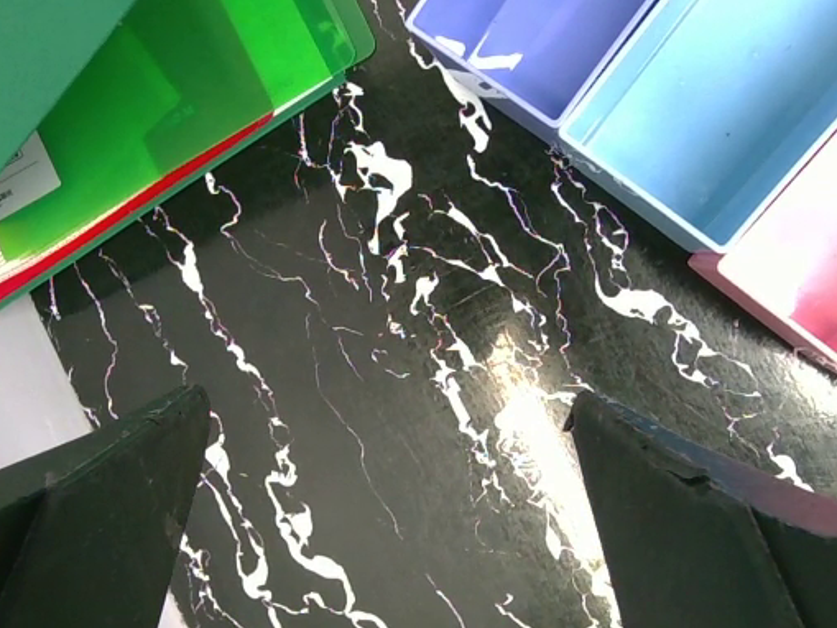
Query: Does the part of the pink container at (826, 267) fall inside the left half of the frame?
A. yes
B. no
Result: B
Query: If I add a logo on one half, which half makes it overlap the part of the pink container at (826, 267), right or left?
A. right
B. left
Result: A
